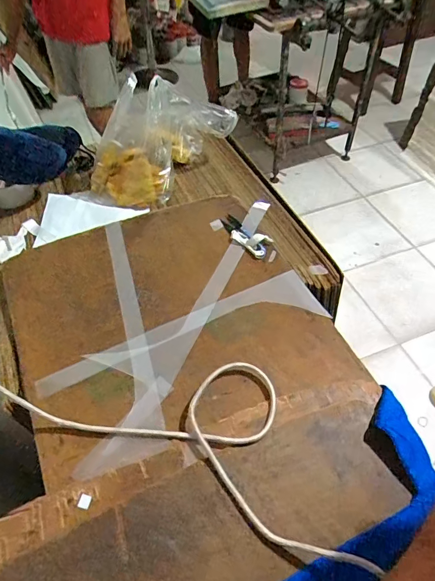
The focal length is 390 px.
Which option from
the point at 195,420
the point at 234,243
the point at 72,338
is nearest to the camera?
the point at 195,420

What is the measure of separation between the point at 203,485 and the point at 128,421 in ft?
0.416

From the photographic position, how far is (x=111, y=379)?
0.559 m

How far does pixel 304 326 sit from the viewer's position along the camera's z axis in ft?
2.014

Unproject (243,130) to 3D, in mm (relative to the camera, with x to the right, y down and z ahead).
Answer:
(136, -820, 2020)

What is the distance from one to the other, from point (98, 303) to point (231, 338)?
219 millimetres

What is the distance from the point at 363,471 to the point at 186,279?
0.380 m

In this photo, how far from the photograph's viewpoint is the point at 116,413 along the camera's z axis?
0.529 metres

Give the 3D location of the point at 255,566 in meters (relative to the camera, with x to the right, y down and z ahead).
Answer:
(0.040, 0.294, 0.421)

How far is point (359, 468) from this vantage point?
0.477m

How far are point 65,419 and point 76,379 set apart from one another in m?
0.058

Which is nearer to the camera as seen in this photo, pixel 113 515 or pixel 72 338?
pixel 113 515

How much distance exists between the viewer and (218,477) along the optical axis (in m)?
0.473

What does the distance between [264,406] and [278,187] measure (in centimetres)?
190.5

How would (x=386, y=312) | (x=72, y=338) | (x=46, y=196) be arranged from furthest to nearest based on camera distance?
(x=386, y=312) > (x=46, y=196) > (x=72, y=338)

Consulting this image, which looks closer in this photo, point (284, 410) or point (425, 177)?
point (284, 410)

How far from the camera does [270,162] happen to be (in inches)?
86.35

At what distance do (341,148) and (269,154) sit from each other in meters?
0.466

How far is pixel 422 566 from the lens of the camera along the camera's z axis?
28.3cm

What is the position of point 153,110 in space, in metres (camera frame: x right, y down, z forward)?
(-0.118, -0.334, 0.731)

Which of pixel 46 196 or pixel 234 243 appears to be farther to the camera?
pixel 46 196

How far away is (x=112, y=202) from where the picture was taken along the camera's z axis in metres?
0.808

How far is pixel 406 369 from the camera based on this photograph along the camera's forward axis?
1.457 metres
